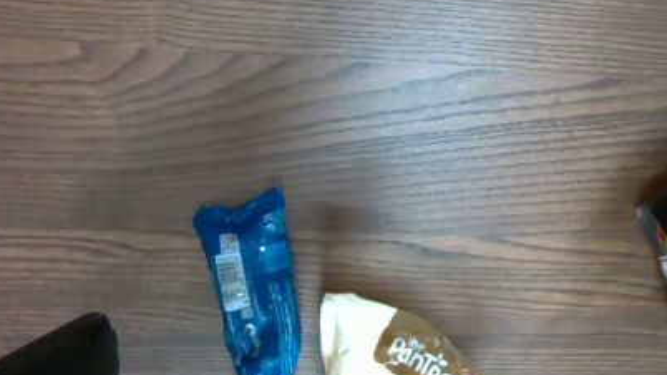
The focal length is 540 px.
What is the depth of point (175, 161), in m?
0.361
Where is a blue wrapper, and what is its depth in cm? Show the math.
Pixel: (241, 231)
Edges: (225, 329), (299, 319)
Size in the image = sqrt((299 - 225)^2 + (329 - 319)^2) = 75 px
Actual size: about 4.7 cm
Distance from the camera = focal length * actual size / size in the image = 540 * 4.7 / 75 = 33.8 cm
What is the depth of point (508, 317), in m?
0.399
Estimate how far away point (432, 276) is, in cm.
39.0
